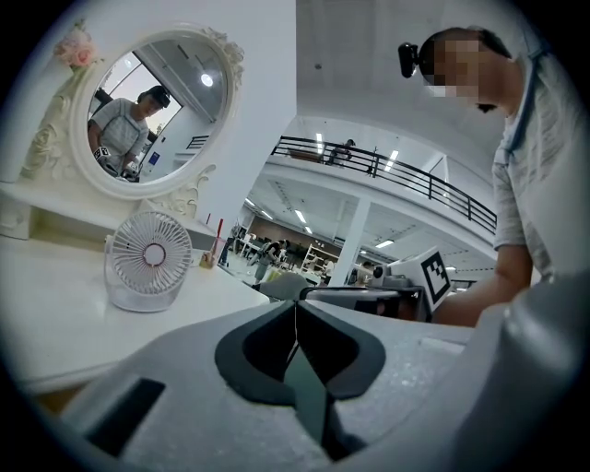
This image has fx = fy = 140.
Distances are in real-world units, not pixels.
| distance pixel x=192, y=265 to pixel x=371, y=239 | 468 cm |
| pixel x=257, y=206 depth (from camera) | 510 cm |
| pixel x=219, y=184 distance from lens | 60 cm |
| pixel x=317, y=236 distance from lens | 518 cm |
